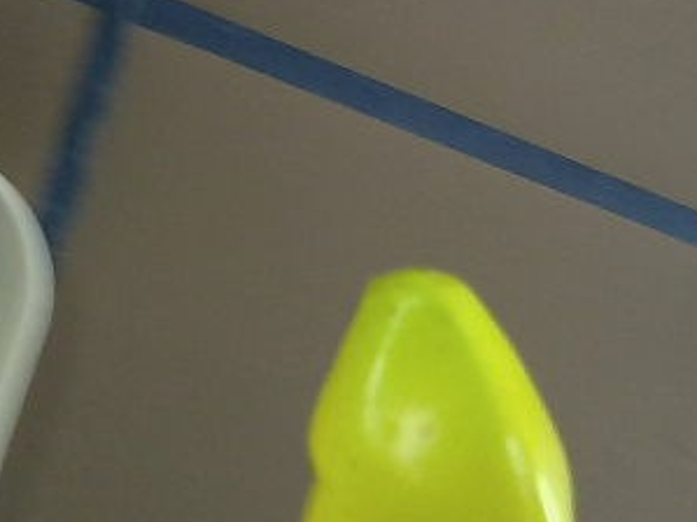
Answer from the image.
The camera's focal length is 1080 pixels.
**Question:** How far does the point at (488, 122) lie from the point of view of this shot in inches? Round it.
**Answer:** about 13 inches

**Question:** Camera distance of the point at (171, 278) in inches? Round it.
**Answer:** about 12 inches

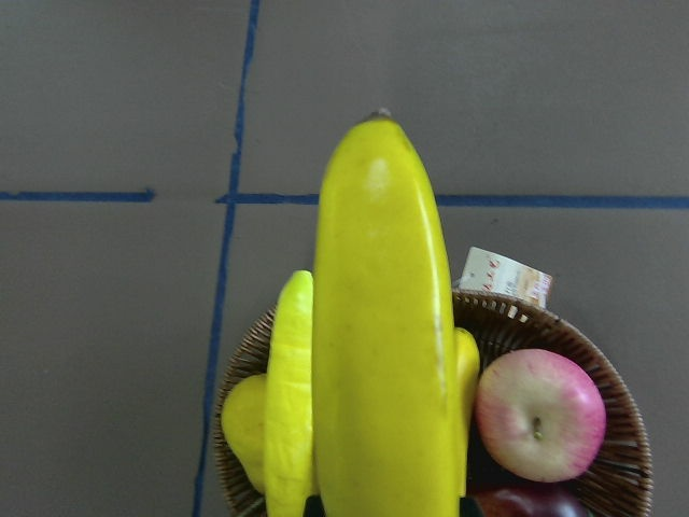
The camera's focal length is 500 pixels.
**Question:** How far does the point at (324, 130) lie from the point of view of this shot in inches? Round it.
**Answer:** about 18 inches

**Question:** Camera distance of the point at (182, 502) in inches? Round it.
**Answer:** about 17 inches

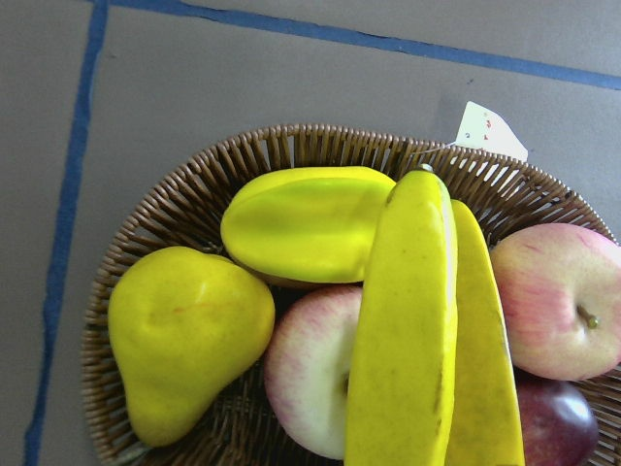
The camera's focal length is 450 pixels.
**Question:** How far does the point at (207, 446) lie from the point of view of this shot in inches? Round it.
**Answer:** about 10 inches

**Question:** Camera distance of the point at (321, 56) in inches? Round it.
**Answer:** about 11 inches

